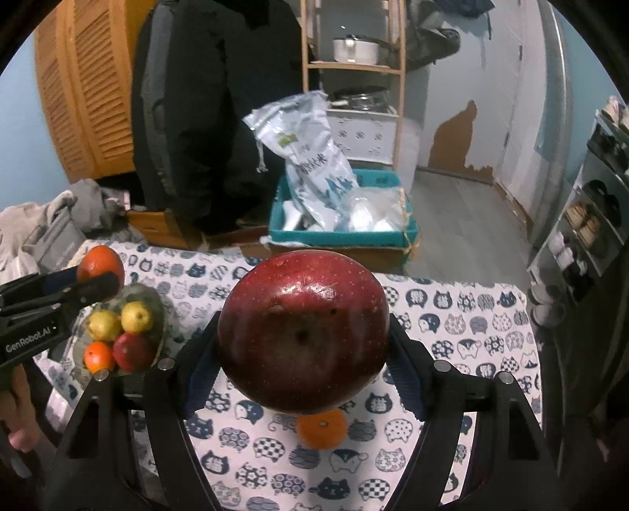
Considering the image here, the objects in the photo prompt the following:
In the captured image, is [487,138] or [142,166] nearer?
[142,166]

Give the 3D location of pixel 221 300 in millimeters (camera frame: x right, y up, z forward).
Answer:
(-136, -76, 379)

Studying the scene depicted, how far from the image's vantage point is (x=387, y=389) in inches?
11.58

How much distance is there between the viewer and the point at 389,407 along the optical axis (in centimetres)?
27.4

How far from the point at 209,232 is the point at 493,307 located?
3.154ft

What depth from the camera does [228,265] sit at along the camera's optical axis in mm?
433

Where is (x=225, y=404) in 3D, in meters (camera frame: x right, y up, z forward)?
(-0.109, -0.208, 0.277)

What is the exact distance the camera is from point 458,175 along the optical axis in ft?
4.630

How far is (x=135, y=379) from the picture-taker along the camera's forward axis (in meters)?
0.063

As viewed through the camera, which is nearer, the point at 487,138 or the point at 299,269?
the point at 299,269

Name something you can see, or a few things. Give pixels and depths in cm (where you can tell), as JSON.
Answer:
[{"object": "cat-print tablecloth", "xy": [452, 334], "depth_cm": 33.2}, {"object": "glass plate", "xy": [155, 303]}, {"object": "big red apple", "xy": [303, 330], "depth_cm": 7.6}]

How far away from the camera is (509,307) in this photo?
0.324 metres

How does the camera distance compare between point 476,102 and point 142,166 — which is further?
point 476,102

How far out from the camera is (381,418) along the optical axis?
264 mm

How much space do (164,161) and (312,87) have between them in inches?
20.43

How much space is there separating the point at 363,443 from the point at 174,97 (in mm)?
769

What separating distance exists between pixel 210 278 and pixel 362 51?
73.4 cm

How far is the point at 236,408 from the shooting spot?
10.89 inches
